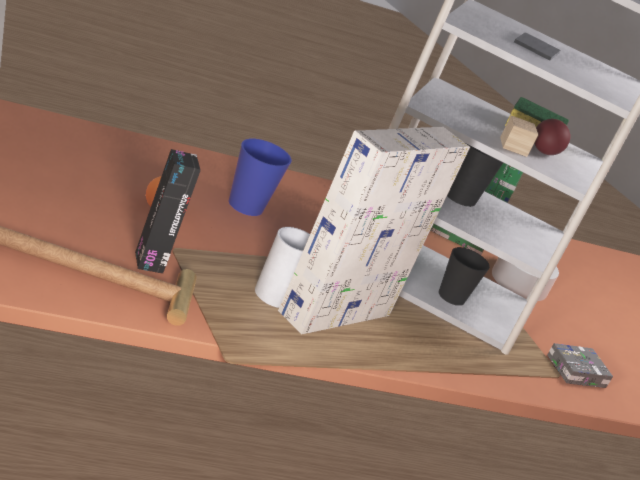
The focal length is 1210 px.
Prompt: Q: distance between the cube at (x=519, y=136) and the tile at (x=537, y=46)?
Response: approximately 0.5 ft

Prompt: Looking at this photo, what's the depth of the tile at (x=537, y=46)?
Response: approximately 6.0 ft

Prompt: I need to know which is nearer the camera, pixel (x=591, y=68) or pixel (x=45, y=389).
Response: pixel (x=591, y=68)

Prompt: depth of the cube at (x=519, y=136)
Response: approximately 6.0 ft

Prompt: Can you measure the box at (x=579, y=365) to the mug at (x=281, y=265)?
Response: approximately 1.7 ft

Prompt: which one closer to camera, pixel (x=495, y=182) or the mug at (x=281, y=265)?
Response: the mug at (x=281, y=265)

